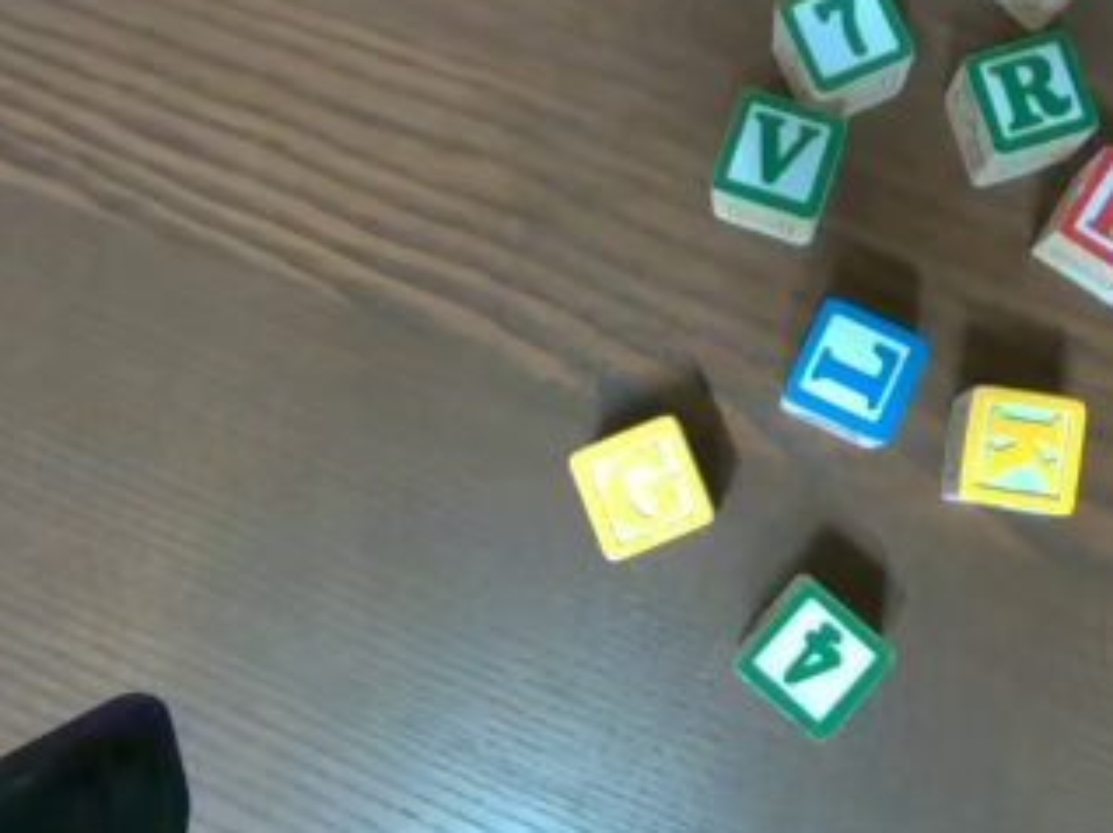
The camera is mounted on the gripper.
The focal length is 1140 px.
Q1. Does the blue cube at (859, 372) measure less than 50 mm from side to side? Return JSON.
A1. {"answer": true}

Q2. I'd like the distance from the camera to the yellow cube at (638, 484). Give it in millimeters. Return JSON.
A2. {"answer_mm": 295}

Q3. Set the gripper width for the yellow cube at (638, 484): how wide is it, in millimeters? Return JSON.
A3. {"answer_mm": 30}

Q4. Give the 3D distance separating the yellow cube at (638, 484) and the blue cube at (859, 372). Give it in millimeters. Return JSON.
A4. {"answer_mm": 64}

